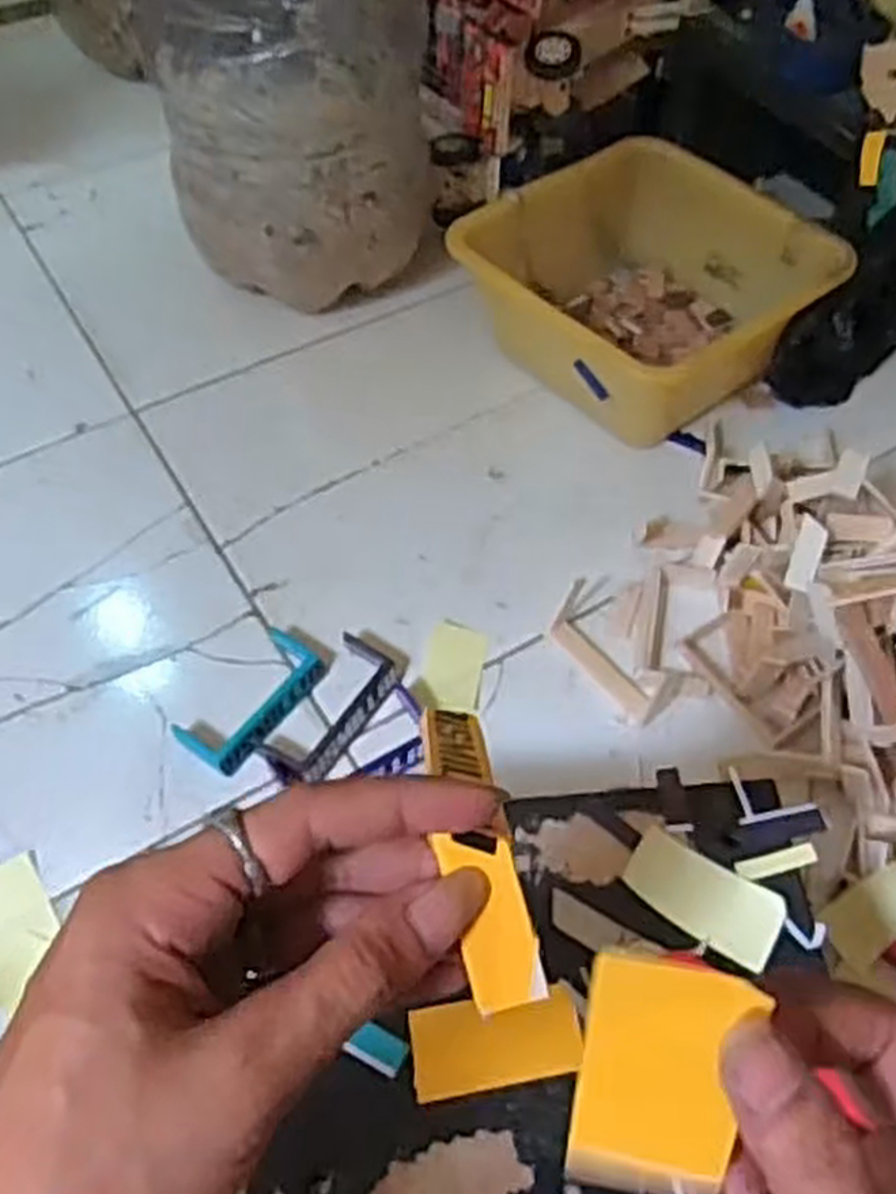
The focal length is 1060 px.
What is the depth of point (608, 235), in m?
0.896
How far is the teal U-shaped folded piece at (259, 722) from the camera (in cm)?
76.2
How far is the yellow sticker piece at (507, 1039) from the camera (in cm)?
49.3
